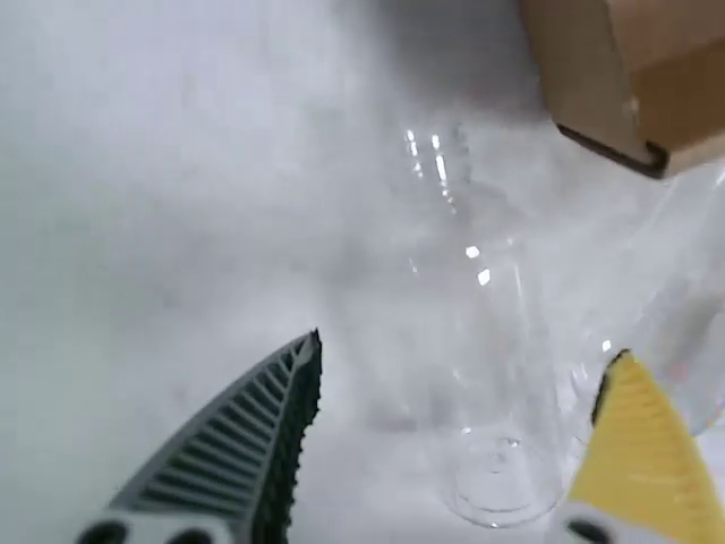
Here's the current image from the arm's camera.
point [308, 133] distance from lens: 13.6 cm
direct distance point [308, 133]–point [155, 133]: 4.0 cm
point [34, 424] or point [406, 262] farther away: point [34, 424]
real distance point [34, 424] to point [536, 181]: 18.1 cm
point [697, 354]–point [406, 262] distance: 10.0 cm
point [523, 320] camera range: 16.0 cm
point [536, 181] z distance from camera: 14.1 cm
